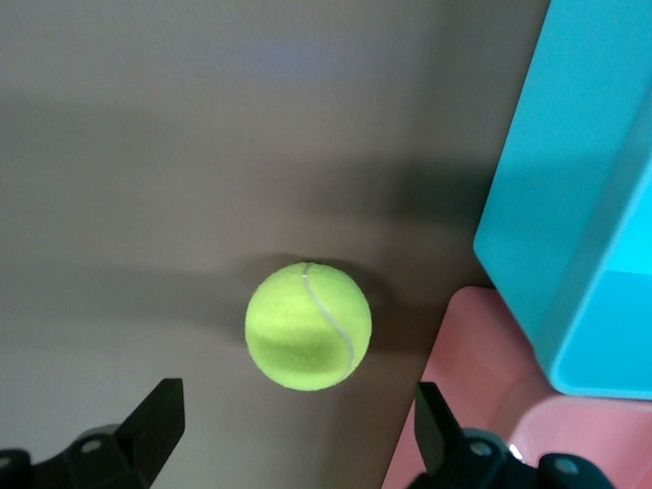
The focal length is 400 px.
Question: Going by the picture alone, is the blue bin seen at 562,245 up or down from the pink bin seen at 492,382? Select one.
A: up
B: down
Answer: A

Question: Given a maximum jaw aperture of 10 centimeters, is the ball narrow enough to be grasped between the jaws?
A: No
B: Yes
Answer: B

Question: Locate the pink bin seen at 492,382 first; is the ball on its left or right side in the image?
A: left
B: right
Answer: A

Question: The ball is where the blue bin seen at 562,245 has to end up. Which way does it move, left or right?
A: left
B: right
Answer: A

